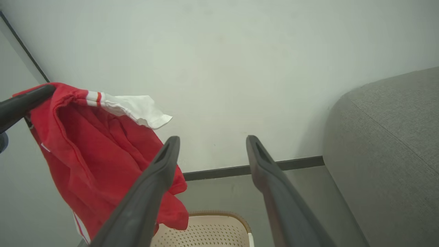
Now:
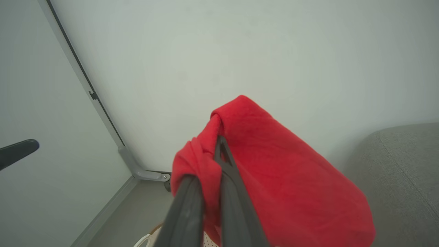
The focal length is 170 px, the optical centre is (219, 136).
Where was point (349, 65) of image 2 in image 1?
[309, 38]
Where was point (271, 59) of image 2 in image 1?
[238, 43]
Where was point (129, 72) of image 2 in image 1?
[100, 79]
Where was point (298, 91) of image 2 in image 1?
[268, 70]
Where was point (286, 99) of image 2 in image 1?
[259, 80]
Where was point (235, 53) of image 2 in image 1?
[203, 43]
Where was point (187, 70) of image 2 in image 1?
[158, 67]
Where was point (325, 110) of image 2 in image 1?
[296, 84]
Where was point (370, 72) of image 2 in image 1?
[328, 41]
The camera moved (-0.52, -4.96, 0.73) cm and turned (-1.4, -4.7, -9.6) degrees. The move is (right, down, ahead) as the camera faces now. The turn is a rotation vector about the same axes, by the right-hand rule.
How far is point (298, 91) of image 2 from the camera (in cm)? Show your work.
Match in image 1: (268, 70)
Lens distortion: small
With the camera's turn undone = (268, 70) rotated by (1.4, 4.7, 9.6) degrees = (295, 74)
Shift in y = 74 − 91 = -17 px
Pixels from centre = 74 − 136 = -62 px
Depth = (focal length × move down − pixels from centre × move ahead) / shift = (170 × (-4.96) − (-62) × 0.73) / (-17) = (-843.2 − (-45.26)) / (-17) = -797.94 / (-17) = 46.9 cm
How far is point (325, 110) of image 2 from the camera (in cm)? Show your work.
Match in image 1: (296, 84)
Lens distortion: small
With the camera's turn undone = (296, 84) rotated by (1.4, 4.7, 9.6) degrees = (323, 93)
Shift in y = 93 − 110 = -17 px
Pixels from centre = 93 − 136 = -43 px
Depth = (focal length × move down − pixels from centre × move ahead) / shift = (170 × (-4.96) − (-43) × 0.73) / (-17) = (-843.2 − (-31.39)) / (-17) = -811.81 / (-17) = 47.8 cm
